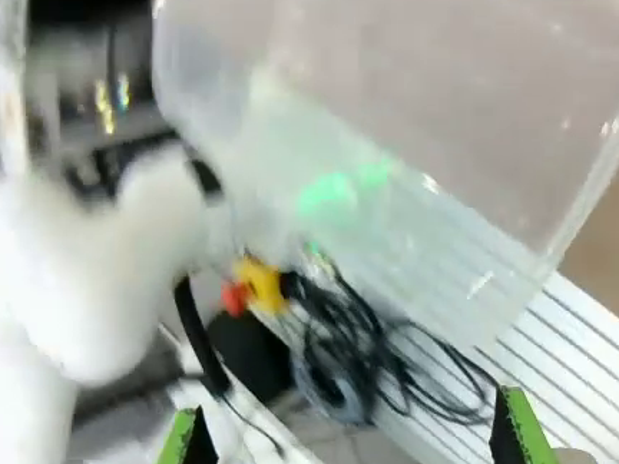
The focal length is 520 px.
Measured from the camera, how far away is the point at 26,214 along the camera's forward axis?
1.399ft

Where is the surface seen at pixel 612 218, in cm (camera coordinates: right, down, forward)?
(18.4, -1.2, 28.0)

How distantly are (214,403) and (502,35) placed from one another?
0.745 metres

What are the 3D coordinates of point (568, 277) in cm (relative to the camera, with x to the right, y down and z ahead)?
(17.1, 2.7, 31.5)

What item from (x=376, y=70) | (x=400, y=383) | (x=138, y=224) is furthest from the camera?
(x=400, y=383)

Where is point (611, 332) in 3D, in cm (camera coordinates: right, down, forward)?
(29.6, 9.3, 44.4)

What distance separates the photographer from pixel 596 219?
289mm

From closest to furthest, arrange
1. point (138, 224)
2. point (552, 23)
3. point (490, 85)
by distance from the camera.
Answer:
point (552, 23) → point (490, 85) → point (138, 224)

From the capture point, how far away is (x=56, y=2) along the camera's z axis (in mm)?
1284

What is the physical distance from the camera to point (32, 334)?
416 millimetres

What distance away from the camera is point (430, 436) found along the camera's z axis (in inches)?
26.63

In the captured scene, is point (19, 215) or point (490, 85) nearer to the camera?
point (490, 85)

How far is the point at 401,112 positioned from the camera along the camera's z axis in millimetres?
371

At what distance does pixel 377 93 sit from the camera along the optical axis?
0.381 m

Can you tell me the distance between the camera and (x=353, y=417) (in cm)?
72.6

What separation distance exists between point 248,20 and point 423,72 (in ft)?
0.628

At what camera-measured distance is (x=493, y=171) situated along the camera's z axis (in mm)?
333

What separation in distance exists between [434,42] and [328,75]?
0.340 feet

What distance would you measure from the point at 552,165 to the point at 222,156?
333 millimetres

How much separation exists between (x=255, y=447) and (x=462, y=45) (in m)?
0.716

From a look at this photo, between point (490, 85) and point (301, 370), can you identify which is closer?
point (490, 85)

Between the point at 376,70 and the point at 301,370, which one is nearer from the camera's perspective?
the point at 376,70

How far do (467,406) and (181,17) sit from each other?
57.1cm
